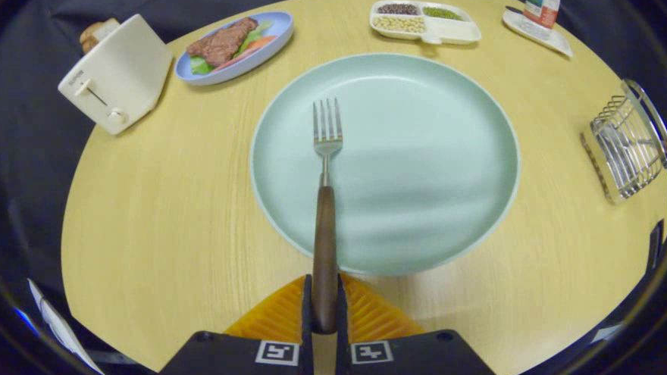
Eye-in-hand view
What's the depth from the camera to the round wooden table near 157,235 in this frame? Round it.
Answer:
around 19 cm
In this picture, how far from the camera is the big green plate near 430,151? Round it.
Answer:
around 18 cm
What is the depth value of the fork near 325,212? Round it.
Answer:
around 15 cm
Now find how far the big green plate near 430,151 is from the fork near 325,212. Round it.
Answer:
around 10 cm
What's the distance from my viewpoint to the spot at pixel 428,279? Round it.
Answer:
around 14 cm
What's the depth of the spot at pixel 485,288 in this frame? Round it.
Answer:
around 13 cm
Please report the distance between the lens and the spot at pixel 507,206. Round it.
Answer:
around 13 cm
